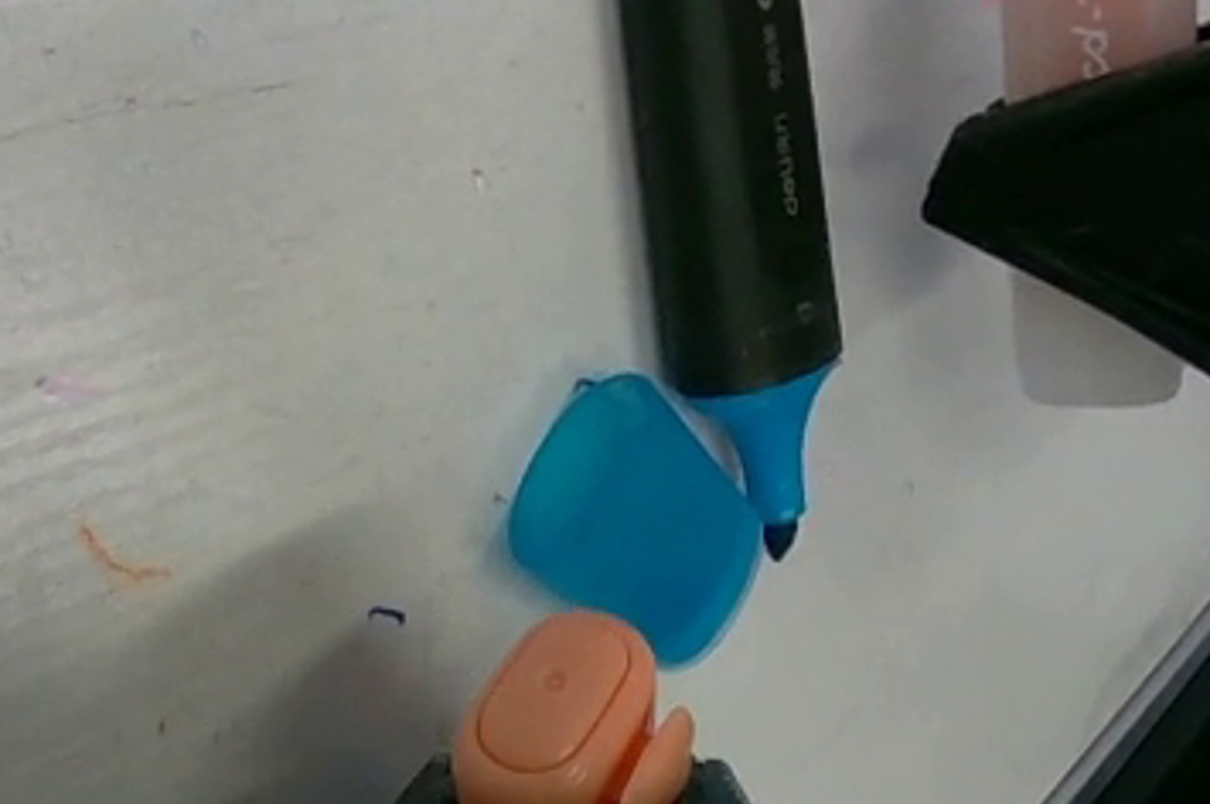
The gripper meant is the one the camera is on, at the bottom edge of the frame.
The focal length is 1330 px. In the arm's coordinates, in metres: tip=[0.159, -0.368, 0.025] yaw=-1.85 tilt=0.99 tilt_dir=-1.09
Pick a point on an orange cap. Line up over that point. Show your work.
Orange cap: at (567, 764)
Where the gripper would land: (483, 745)
Gap right in the picture ≈ -0.020 m, after correcting for the viewing angle (in raw pixels, the point is right of the landing spot)
Gap up in the picture ≈ 0.013 m
Picture right, in the arm's axes = (cos(yaw), sin(yaw)) = (cos(-1.85), sin(-1.85)) = (-0.276, -0.961)
Picture up, in the arm's axes = (-sin(yaw), cos(yaw)) = (0.961, -0.276)
Move = gap right × picture right + gap up × picture up = -0.020 × (-0.276, -0.961) + 0.013 × (0.961, -0.276) = (0.018, 0.016) m
Target = tip + move = (0.159, -0.368) + (0.018, 0.016) = (0.177, -0.352) m
Length of the move = √(0.018² + 0.016²) = 0.024 m
Lined up already (within 0.02 m)? 0.024 ≥ 0.02, so no
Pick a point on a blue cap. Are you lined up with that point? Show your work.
Blue cap: at (635, 526)
Where the gripper would land: (483, 745)
Gap right in the picture ≈ 0.017 m
Gap up in the picture ≈ 0.026 m
Picture right, in the arm's axes = (cos(yaw), sin(yaw)) = (cos(-1.85), sin(-1.85)) = (-0.276, -0.961)
Picture up, in the arm's axes = (-sin(yaw), cos(yaw)) = (0.961, -0.276)
Move = gap right × picture right + gap up × picture up = 0.017 × (-0.276, -0.961) + 0.026 × (0.961, -0.276) = (0.020, -0.024) m
Target = tip + move = (0.159, -0.368) + (0.020, -0.024) = (0.179, -0.392) m
Length of the move = √(0.020² + (-0.024)²) = 0.031 m
Lined up (within 0.02 m)? 0.031 ≥ 0.02, so no
